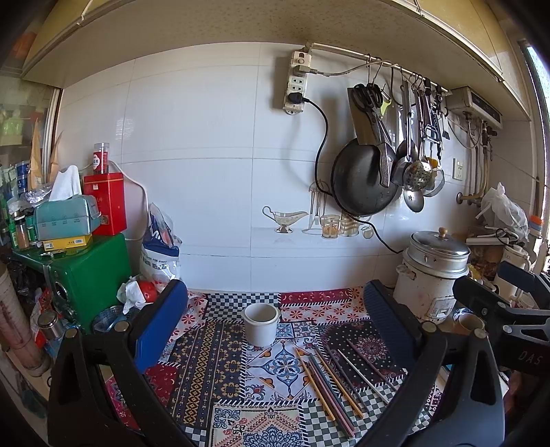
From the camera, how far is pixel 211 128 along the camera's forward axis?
54.5 centimetres

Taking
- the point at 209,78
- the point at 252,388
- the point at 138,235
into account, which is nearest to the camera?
the point at 252,388

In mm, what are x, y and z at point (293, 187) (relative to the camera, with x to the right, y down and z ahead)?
(51, -98, 608)

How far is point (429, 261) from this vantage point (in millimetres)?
490

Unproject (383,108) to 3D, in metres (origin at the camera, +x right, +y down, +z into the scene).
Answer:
(0.307, -0.322, 0.484)

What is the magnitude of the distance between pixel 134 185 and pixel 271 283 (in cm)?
55.2

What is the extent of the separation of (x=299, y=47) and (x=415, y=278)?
79.8 cm

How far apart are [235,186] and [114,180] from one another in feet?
1.283

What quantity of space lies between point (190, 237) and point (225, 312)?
26.2 centimetres

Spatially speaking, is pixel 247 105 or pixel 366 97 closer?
pixel 366 97

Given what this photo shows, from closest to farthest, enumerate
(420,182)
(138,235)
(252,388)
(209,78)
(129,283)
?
(252,388) → (129,283) → (209,78) → (420,182) → (138,235)

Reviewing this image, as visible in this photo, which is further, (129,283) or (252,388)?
(129,283)

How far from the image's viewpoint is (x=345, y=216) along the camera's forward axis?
64.2cm

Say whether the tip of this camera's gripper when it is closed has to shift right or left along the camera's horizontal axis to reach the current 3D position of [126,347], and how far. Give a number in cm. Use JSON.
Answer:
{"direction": "left", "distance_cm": 5.7}

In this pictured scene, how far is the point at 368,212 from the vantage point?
1.948 ft

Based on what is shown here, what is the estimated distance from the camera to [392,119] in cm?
56.9

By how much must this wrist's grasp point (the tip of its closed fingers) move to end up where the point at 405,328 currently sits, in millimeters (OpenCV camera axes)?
(54, 10, -63)

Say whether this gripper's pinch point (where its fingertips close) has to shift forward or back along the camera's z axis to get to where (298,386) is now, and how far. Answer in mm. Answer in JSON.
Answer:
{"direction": "forward", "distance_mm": 233}

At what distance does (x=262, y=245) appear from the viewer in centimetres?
64.3

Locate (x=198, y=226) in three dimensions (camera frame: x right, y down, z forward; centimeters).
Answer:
(-23.5, 1.6, 61.3)

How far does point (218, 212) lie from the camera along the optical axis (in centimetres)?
60.9

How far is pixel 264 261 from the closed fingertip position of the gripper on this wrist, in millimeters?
535

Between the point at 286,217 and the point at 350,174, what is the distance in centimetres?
22.5

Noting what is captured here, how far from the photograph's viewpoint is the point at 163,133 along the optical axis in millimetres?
534

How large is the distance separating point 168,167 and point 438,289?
2.893 ft

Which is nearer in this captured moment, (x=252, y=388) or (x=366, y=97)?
(x=252, y=388)

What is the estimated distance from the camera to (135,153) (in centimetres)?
53.6
